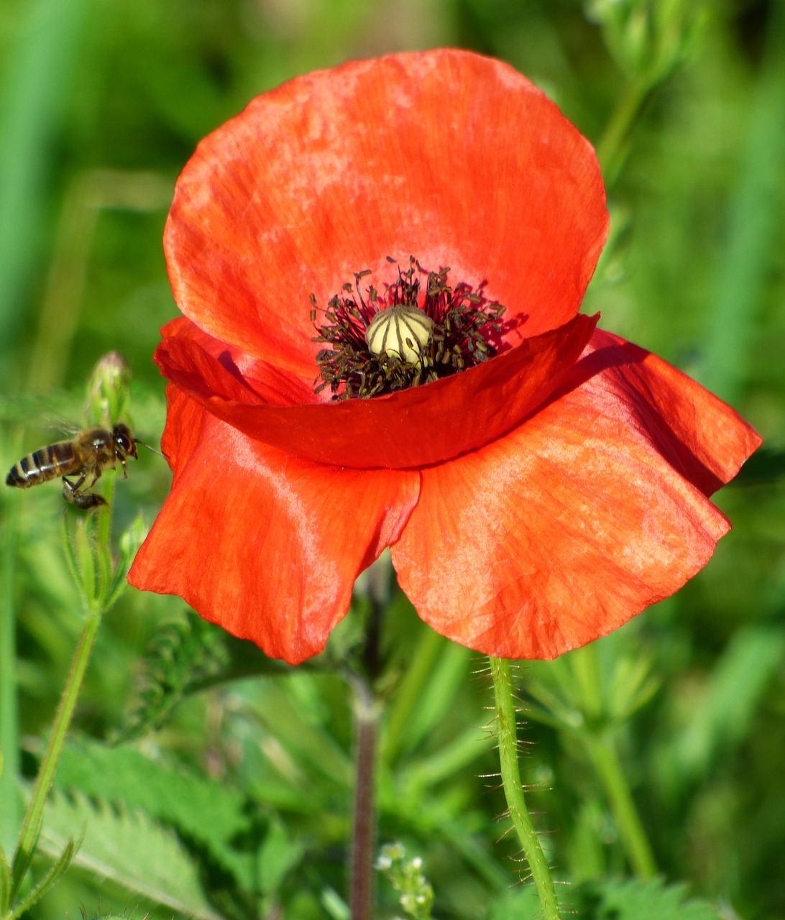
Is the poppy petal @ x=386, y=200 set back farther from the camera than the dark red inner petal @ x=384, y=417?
Yes.
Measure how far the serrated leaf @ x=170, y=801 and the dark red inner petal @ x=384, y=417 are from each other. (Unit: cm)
6.1 cm.
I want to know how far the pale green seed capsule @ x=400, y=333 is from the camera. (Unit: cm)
19.3 cm.
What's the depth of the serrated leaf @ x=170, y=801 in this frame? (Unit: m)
0.199 m.
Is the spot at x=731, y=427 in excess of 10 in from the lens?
No.
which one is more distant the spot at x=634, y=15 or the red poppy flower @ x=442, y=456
The spot at x=634, y=15.
